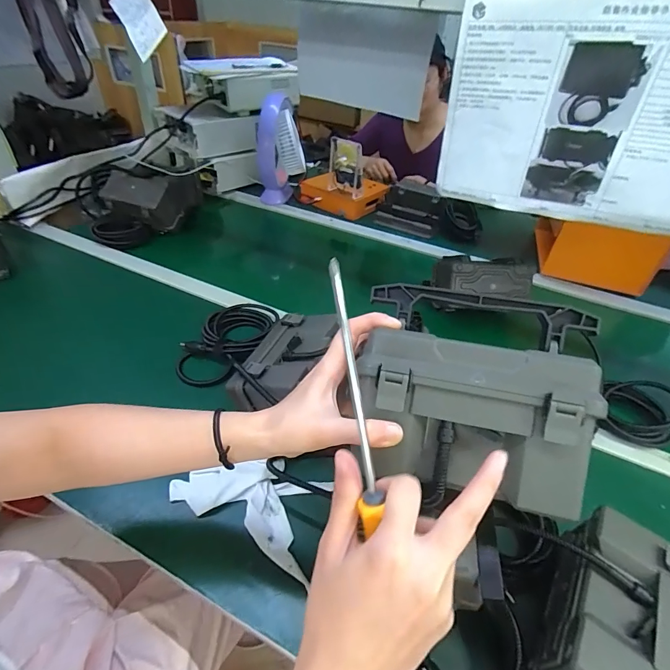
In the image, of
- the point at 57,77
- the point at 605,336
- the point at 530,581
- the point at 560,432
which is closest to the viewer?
the point at 560,432

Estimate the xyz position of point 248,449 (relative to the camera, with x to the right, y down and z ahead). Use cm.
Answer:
(-7.2, 9.5, 32.3)

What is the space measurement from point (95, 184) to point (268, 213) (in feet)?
1.473

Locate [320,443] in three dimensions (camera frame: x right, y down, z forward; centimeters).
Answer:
(-1.1, 8.3, 29.8)

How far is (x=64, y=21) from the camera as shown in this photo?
600 millimetres

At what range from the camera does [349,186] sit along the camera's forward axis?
106.3cm

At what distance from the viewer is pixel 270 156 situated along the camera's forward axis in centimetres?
113.5

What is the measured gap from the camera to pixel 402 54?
2.551 ft

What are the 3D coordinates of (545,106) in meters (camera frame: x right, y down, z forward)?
(0.220, -0.238, 0.407)

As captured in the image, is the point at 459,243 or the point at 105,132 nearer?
the point at 459,243

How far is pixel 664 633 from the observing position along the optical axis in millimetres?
312

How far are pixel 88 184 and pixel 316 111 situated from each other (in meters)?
1.733

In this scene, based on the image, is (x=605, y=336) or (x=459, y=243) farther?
(x=459, y=243)

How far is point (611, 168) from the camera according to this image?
0.407m

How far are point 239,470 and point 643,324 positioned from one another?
922mm

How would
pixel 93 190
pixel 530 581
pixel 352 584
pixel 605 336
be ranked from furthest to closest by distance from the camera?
pixel 93 190, pixel 605 336, pixel 530 581, pixel 352 584

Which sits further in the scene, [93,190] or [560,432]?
[93,190]

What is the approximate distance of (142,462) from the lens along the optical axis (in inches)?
13.13

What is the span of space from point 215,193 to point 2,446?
0.999m

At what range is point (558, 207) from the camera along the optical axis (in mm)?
453

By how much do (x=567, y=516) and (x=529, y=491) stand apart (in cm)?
2.8

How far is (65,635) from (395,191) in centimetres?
110.8

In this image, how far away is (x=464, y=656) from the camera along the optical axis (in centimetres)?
38.0
